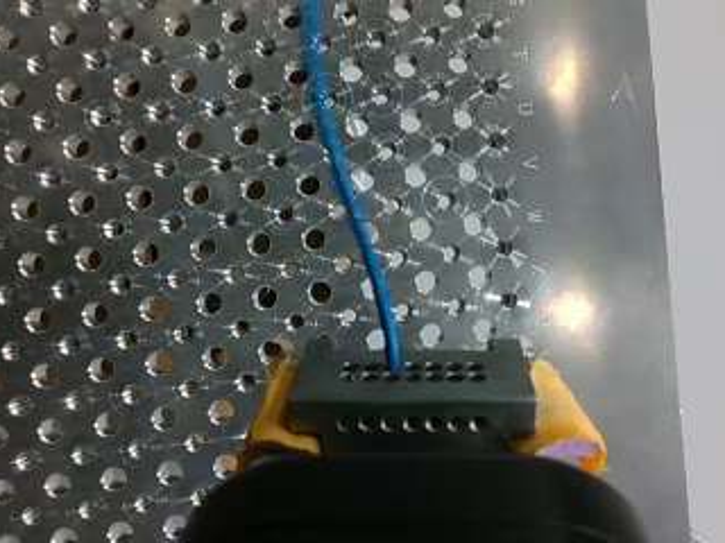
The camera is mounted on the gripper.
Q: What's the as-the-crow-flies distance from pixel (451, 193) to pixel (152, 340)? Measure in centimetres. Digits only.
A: 12.2
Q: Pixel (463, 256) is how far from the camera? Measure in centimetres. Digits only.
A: 25.2
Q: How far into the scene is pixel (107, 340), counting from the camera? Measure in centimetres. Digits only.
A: 25.2
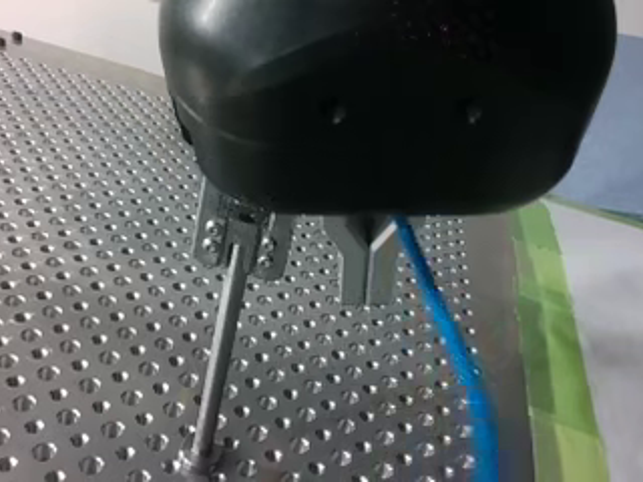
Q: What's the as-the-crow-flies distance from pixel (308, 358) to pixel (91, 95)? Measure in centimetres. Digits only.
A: 37.6
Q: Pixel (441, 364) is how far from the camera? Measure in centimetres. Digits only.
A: 36.0
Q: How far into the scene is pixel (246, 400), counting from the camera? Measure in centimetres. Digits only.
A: 29.5
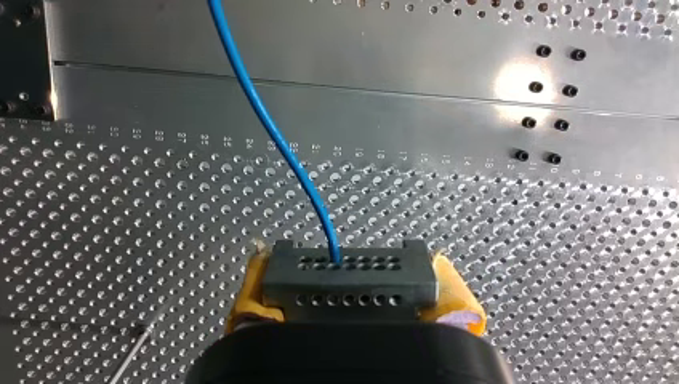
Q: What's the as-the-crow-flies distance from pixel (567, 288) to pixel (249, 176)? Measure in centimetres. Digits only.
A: 33.2
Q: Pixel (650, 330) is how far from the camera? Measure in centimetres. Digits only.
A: 49.8
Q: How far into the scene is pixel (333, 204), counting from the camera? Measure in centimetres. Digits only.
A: 45.4
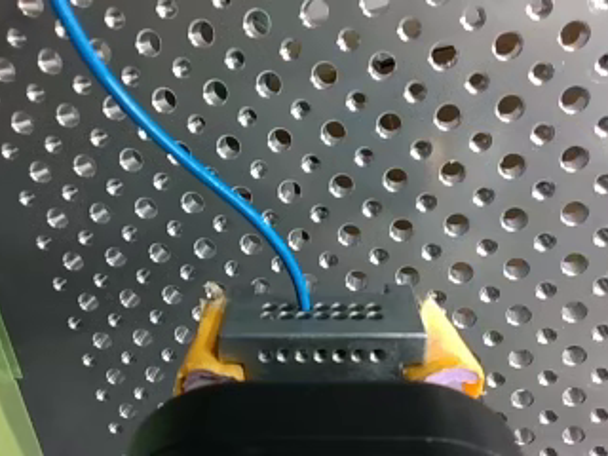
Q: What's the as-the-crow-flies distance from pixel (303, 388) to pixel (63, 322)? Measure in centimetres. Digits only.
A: 21.1
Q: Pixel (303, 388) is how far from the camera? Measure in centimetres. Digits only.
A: 8.2
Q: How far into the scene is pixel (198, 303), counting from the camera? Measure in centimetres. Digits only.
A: 24.5
